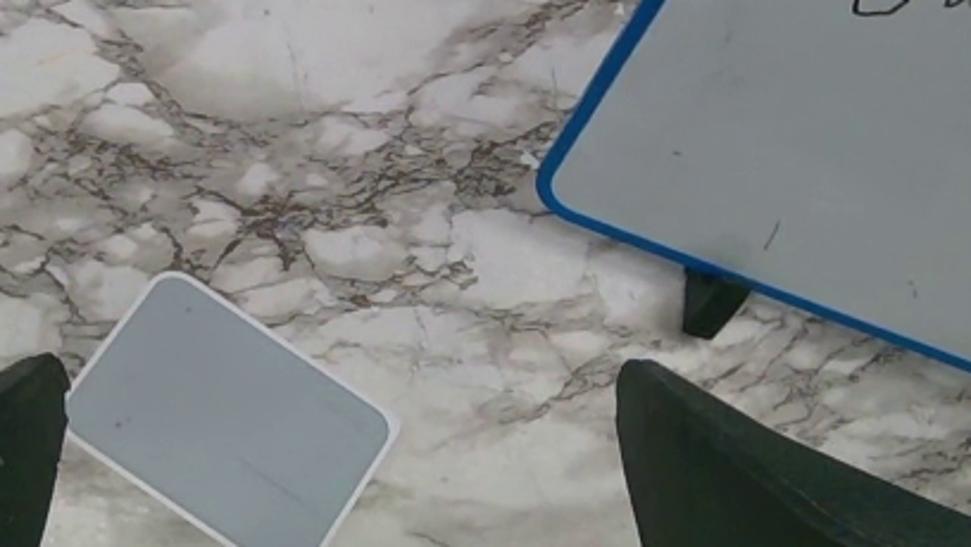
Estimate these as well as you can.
(1) Along the approach axis only, how far from the fingertips to the white rounded-corner whiteboard seen at x=239, y=431?
Solution: About 3.2 in along the axis.
(2) Is the tool tip left of the white rounded-corner whiteboard seen at x=239, y=431?
Solution: no
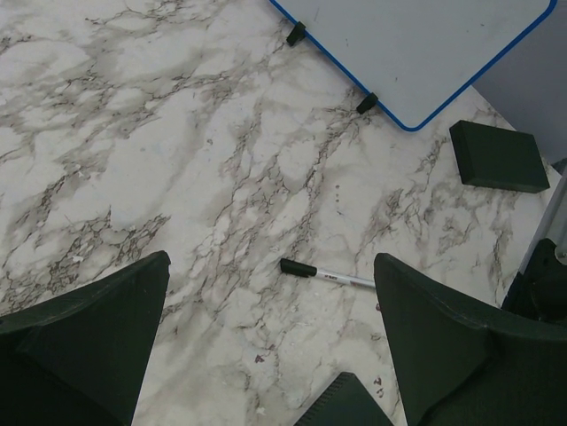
(3) Along the approach axis only, how far from the fingertips to the marker?
Solution: About 4.6 in along the axis.
(4) Is the tool tip left of the marker?
Solution: yes
